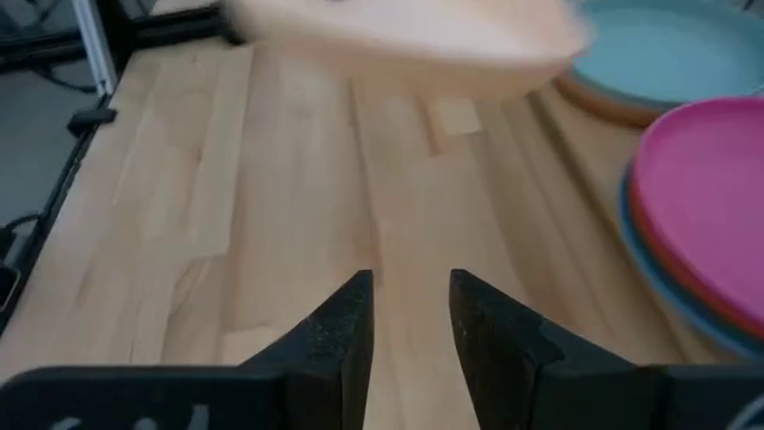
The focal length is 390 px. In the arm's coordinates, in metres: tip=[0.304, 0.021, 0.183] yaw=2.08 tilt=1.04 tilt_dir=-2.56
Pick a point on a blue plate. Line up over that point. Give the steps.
Blue plate: at (731, 336)
Spot straight below the gripper: (427, 423)
Error right in the image: about 0.156 m
Error up in the image: about 0.022 m
Image right, in the arm's axes = (cos(yaw), sin(yaw)) = (cos(2.08), sin(2.08)) = (-0.487, 0.873)
Image up, in the arm's axes = (-sin(yaw), cos(yaw)) = (-0.873, -0.487)
Move = error right * image right + error up * image up = 0.156 * (-0.487, 0.873) + 0.022 * (-0.873, -0.487) = (-0.095, 0.125) m
New position = tip + move = (0.304, 0.021) + (-0.095, 0.125) = (0.209, 0.146) m
Length of the move = sqrt((-0.095)^2 + 0.125^2) = 0.157 m
Lined up before the move (within 0.02 m)? 0.157 >= 0.02, so no
